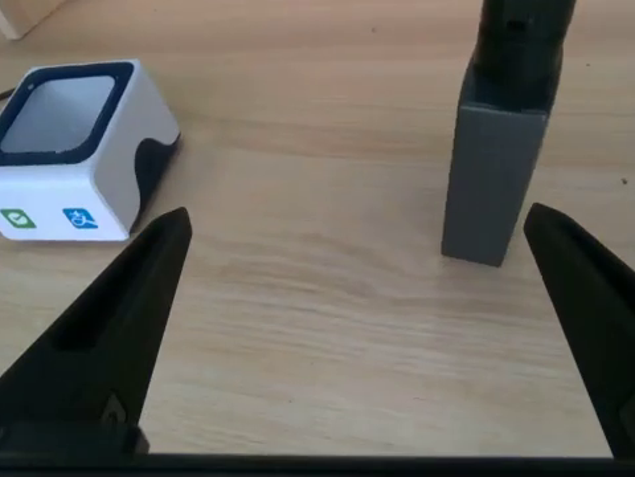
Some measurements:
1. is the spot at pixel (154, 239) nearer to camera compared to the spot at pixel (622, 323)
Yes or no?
no
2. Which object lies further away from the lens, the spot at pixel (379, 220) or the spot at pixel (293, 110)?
spot at pixel (293, 110)
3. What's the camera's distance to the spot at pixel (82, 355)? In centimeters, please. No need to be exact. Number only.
7
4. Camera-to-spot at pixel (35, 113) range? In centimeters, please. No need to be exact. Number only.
29
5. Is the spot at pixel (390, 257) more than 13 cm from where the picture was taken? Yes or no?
yes
